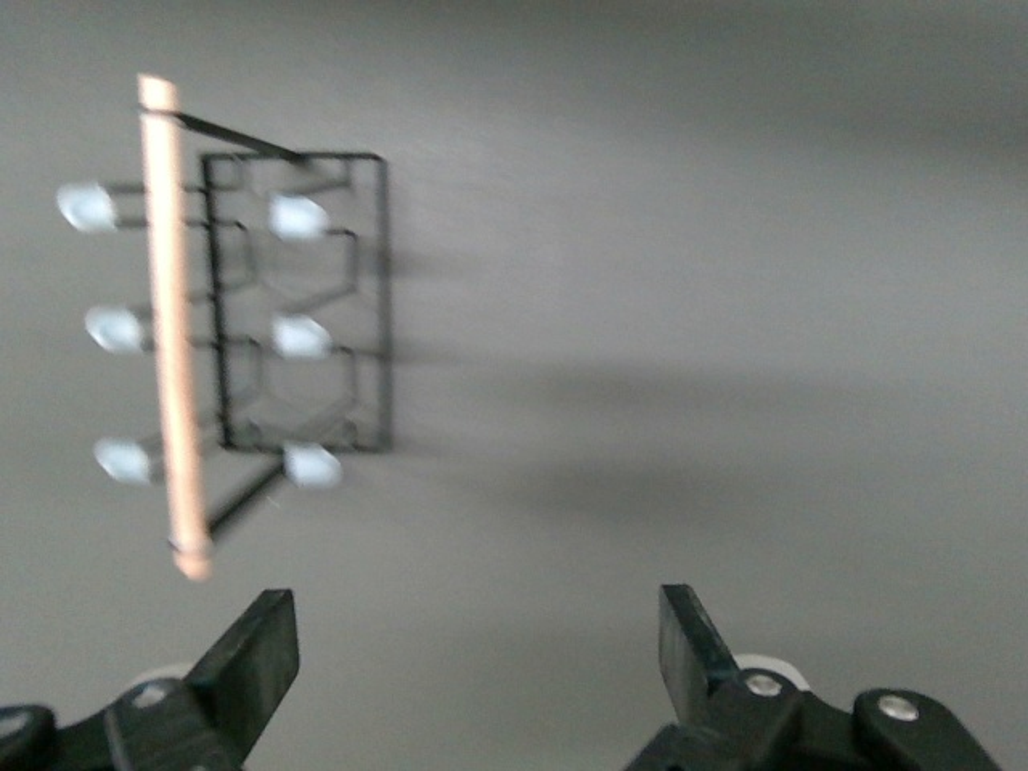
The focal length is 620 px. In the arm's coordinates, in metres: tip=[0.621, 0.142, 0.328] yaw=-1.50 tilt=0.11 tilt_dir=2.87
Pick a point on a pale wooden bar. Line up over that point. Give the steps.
Pale wooden bar: pixel (174, 322)
Spot straight below the gripper: (521, 393)
Offset right in the image ≈ -0.156 m
Offset up in the image ≈ 0.073 m
Image right, in the arm's axes = (cos(yaw), sin(yaw)) = (cos(-1.50), sin(-1.50)) = (0.071, -0.997)
Image up, in the arm's axes = (-sin(yaw), cos(yaw)) = (0.997, 0.071)
Move = offset right × image right + offset up × image up = -0.156 × (0.071, -0.997) + 0.073 × (0.997, 0.071) = (0.062, 0.161) m
Goal = tip + move = (0.621, 0.142) + (0.062, 0.161) = (0.683, 0.303) m
Distance to move = √(0.062² + 0.161²) = 0.173 m
Lined up before moving (within 0.02 m)? 0.173 ≥ 0.02, so no
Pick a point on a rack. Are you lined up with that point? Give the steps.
Rack: pixel (305, 305)
Spot straight below the gripper: (521, 393)
Offset right in the image ≈ -0.163 m
Offset up in the image ≈ 0.071 m
Image right, in the arm's axes = (cos(yaw), sin(yaw)) = (cos(-1.50), sin(-1.50)) = (0.071, -0.997)
Image up, in the arm's axes = (-sin(yaw), cos(yaw)) = (0.997, 0.071)
Move = offset right × image right + offset up × image up = -0.163 × (0.071, -0.997) + 0.071 × (0.997, 0.071) = (0.059, 0.168) m
Goal = tip + move = (0.621, 0.142) + (0.059, 0.168) = (0.680, 0.310) m
Distance to move = √(0.059² + 0.168²) = 0.178 m
Lined up (within 0.02 m)? 0.178 ≥ 0.02, so no
